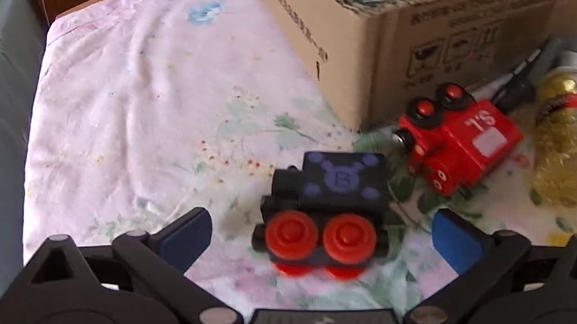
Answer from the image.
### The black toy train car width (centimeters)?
approx. 4.8cm

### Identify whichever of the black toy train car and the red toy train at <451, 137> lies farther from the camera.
the red toy train

